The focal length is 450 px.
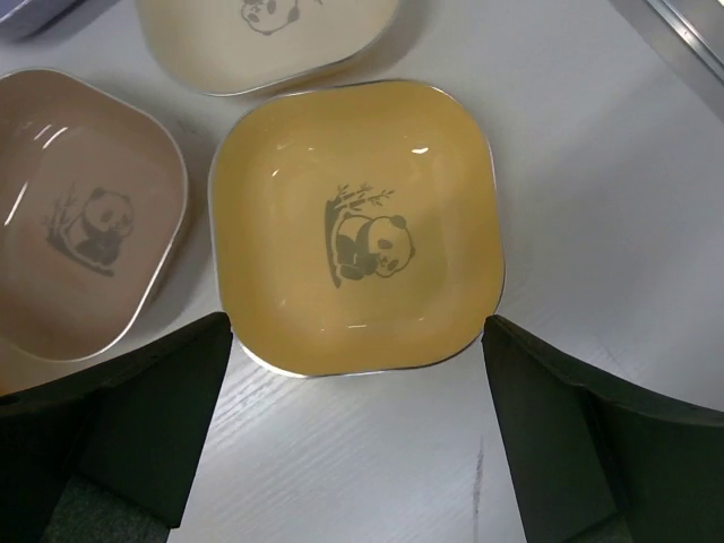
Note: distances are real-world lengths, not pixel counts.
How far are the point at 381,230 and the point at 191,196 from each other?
11.6 cm

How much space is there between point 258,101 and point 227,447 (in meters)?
0.20

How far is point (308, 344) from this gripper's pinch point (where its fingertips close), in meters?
0.11

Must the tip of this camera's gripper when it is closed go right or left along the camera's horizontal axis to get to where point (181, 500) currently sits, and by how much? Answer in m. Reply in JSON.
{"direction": "left", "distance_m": 0.043}

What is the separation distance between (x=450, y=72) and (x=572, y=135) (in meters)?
0.08

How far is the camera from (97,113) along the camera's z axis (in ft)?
0.86

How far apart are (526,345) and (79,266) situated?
270mm

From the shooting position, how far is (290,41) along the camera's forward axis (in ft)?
0.86

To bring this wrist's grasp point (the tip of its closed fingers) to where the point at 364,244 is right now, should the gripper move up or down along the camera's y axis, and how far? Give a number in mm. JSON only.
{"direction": "up", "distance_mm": 32}

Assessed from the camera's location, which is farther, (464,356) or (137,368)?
(464,356)

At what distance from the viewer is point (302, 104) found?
0.773 ft

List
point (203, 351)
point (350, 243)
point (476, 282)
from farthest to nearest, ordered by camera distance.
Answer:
1. point (350, 243)
2. point (476, 282)
3. point (203, 351)

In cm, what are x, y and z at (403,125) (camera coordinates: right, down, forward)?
(1.7, -7.9, 24.4)

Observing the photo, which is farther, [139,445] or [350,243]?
[350,243]

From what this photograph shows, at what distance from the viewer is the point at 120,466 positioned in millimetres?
86

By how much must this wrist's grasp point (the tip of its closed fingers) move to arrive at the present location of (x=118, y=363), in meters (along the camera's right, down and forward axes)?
(-0.050, 0.002, -0.052)

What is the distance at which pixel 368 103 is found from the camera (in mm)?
235

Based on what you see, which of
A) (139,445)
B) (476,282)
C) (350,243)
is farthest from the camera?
(350,243)

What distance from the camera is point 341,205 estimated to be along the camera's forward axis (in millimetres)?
255

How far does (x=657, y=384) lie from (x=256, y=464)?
0.23 m

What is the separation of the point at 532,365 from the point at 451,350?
113 mm

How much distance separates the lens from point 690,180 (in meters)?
0.24

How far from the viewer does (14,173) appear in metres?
0.28

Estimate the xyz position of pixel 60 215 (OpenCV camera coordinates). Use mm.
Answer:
(-193, -33, 272)

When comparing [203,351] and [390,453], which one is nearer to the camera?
[203,351]

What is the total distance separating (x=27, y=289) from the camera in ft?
0.89

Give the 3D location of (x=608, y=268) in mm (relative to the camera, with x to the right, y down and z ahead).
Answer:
(129, 0, 241)
